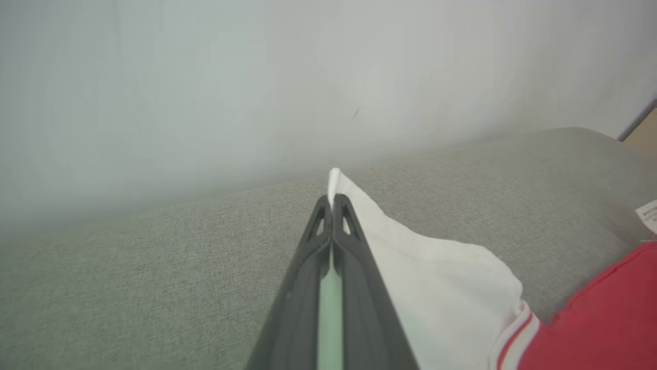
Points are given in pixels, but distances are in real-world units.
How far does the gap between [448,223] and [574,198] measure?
0.678 feet

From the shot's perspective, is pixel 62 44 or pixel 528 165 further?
pixel 528 165

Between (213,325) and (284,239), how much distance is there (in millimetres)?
79

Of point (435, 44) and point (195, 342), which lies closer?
point (195, 342)

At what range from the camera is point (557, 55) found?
0.470 meters

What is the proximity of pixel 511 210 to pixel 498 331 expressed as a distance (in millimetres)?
139

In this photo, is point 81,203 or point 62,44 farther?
point 81,203

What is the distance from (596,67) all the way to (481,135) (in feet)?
1.088

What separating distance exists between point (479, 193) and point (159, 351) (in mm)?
322

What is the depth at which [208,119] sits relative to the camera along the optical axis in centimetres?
30.7

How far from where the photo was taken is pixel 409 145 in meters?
0.479

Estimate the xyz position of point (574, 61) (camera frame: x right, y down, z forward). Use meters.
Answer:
(0.528, -0.287, 0.499)

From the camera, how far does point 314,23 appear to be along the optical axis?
282 millimetres

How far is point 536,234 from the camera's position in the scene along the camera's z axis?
0.244m

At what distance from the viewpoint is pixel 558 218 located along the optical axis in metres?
0.267

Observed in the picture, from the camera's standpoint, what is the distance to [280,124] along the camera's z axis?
350 millimetres

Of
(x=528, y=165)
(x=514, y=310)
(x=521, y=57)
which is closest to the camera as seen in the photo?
(x=514, y=310)

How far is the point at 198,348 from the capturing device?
0.462 ft

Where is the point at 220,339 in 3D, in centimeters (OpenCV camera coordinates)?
(-6.4, 8.6, 14.6)

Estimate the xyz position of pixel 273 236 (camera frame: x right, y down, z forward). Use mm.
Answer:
(-46, 34, 209)

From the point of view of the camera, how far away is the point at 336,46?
30.9 cm

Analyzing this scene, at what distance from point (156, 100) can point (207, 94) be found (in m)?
0.054

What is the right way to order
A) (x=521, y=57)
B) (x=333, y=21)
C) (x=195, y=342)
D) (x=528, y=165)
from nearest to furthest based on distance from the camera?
(x=195, y=342) < (x=333, y=21) < (x=528, y=165) < (x=521, y=57)
